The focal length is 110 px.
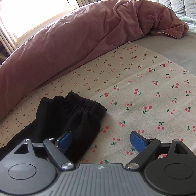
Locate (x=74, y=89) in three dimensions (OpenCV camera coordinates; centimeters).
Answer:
(-5.9, -2.2, 27.6)

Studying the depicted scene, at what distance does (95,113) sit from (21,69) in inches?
12.59

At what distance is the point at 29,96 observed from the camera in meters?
0.37

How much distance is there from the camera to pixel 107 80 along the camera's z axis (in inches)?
9.82

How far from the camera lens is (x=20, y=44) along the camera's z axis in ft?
5.49

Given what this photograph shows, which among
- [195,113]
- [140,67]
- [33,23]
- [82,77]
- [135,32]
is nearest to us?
[195,113]

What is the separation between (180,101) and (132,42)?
31.4 cm

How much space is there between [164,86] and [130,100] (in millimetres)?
71

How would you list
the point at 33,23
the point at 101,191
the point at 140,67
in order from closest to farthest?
the point at 101,191 → the point at 140,67 → the point at 33,23

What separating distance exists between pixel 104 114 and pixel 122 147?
0.191 feet

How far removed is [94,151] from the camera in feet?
0.46

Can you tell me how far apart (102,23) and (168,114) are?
36.2 centimetres

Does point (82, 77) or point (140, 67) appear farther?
point (82, 77)

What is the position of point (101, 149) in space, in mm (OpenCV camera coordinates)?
(4, 69, 141)

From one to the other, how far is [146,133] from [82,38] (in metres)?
0.34

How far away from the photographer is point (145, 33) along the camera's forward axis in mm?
373

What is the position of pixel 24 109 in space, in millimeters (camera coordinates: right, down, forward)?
(-248, 35, 316)

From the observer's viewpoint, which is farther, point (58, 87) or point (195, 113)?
point (58, 87)

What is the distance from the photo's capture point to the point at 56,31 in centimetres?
31.8

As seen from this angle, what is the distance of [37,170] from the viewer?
0.04m

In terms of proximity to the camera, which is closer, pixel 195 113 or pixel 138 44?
pixel 195 113

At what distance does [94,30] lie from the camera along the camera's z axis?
338 millimetres

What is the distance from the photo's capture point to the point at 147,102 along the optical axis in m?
0.17
